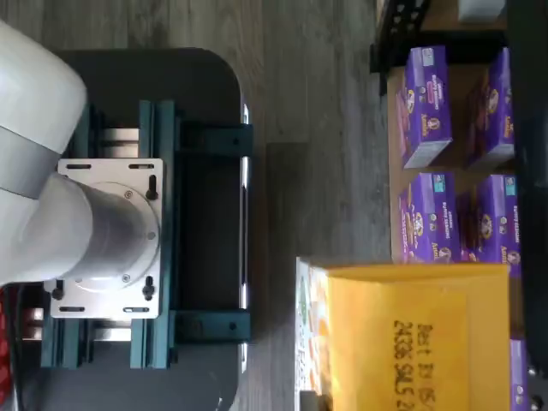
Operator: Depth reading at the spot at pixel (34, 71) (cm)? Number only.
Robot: 32.2
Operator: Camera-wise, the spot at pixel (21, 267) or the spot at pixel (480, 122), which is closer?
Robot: spot at pixel (21, 267)
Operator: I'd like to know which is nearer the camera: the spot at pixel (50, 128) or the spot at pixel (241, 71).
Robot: spot at pixel (50, 128)
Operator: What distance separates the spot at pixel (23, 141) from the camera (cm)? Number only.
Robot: 32.9
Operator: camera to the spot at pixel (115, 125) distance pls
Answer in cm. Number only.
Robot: 69.1
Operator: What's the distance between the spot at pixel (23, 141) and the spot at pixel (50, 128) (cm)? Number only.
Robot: 2.0
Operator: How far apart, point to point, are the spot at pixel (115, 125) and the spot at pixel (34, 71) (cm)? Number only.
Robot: 37.6
